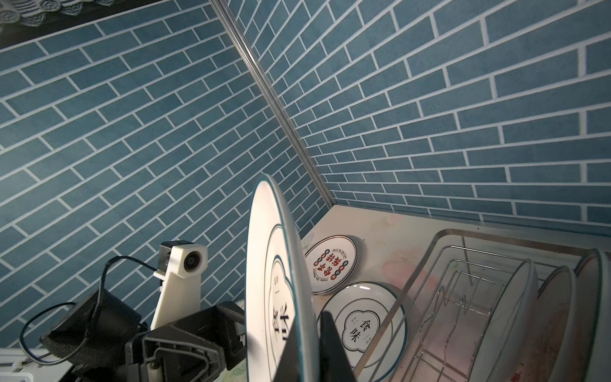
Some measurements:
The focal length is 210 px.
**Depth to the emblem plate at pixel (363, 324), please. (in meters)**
about 0.466 m

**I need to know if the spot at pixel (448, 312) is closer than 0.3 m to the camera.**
no

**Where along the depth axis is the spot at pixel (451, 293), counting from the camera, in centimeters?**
about 41.5 cm

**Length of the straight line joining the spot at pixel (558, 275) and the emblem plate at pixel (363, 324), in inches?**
about 12.9 in

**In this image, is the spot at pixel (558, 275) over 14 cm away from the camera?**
yes

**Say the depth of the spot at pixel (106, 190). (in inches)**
about 22.7 in

